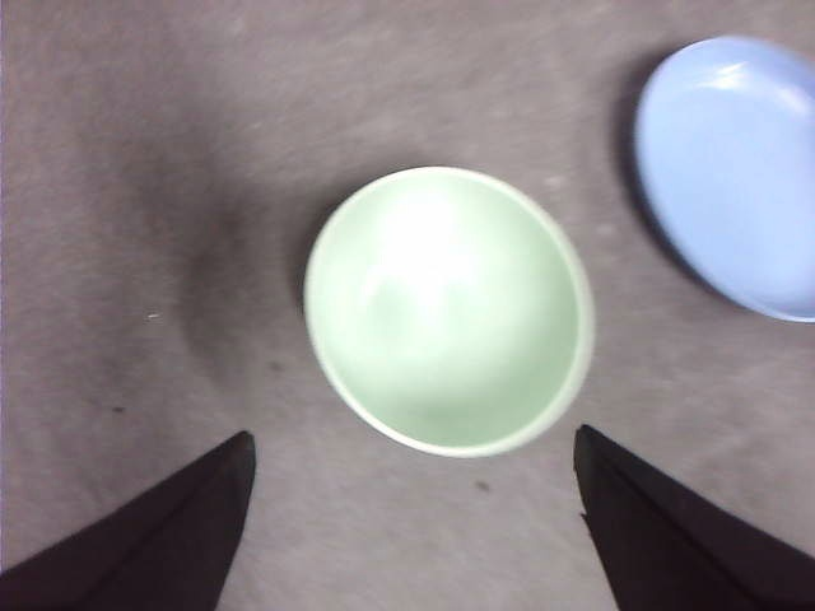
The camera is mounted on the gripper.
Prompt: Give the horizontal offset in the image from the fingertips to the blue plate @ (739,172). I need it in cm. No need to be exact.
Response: About 22 centimeters right, I think.

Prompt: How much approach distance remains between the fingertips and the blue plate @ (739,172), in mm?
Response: Roughly 298 millimeters.

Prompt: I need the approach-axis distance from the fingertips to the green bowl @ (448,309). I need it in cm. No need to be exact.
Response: Around 19 centimeters forward.

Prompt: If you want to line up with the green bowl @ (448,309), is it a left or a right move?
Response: Easy: right.

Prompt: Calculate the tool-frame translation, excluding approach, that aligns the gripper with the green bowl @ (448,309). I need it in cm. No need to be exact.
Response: It's 2 centimeters right and 4 centimeters down.

